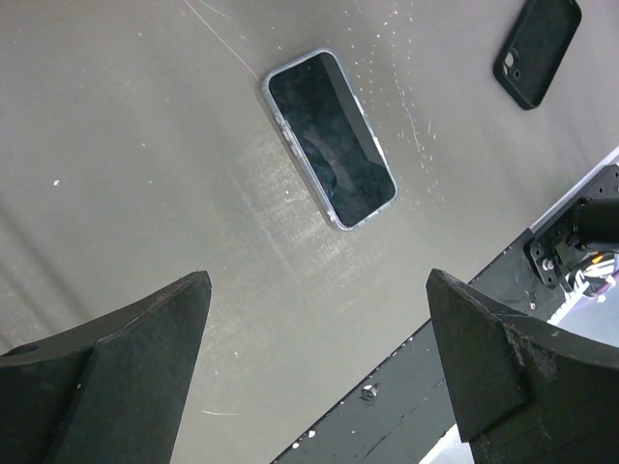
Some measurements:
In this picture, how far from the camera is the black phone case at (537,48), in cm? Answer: The depth is 44 cm.
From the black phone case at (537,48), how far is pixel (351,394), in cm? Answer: roughly 44 cm
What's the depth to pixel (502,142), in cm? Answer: 43 cm from the camera.
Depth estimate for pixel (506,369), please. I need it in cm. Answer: 9 cm or so.
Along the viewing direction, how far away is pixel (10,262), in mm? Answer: Maybe 250 mm.
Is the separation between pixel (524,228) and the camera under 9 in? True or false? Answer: False
